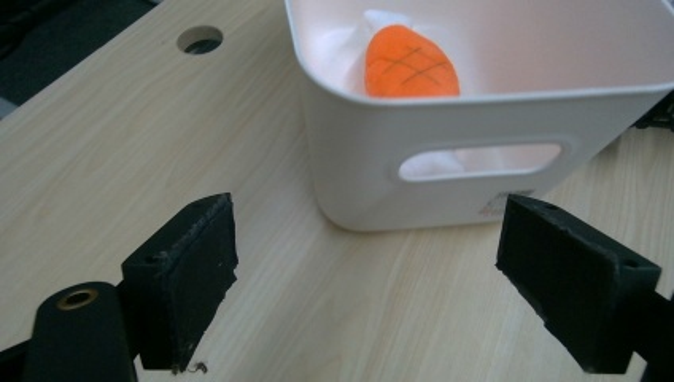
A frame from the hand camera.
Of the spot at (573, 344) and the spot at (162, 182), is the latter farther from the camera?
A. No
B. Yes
B
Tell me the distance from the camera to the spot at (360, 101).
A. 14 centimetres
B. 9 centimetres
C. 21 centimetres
A
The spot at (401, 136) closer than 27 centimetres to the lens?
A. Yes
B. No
A
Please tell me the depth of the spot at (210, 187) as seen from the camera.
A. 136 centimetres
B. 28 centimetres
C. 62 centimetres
B
